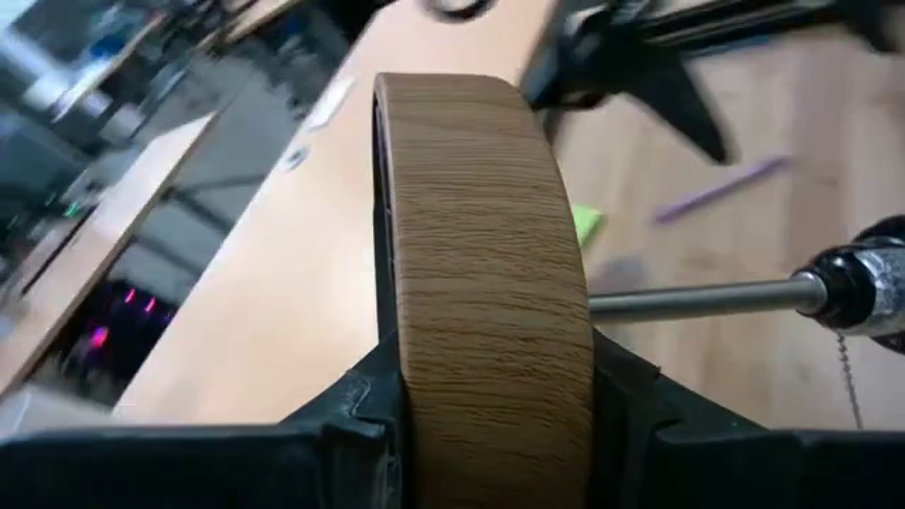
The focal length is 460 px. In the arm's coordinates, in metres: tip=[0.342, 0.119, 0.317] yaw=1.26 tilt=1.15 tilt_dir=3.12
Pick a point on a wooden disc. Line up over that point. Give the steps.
Wooden disc: at (491, 294)
Where the gripper would land: (497, 338)
Offset right in the image: about 0.014 m
Offset up in the image: about -0.010 m, ignoring height (the point only appears above the landing spot because of the viewpoint)
Image right, in the arm's axes = (cos(yaw), sin(yaw)) = (cos(1.26), sin(1.26)) = (0.306, 0.952)
Image up, in the arm's axes = (-sin(yaw), cos(yaw)) = (-0.952, 0.306)
Move = offset right * image right + offset up * image up = 0.014 * (0.306, 0.952) + (-0.010) * (-0.952, 0.306) = (0.014, 0.010) m
Target = tip + move = (0.342, 0.119) + (0.014, 0.010) = (0.356, 0.129) m
Length of the move = sqrt(0.014^2 + 0.010^2) = 0.017 m
Lined up before the move (within 0.02 m)? 0.017 < 0.02, so yes
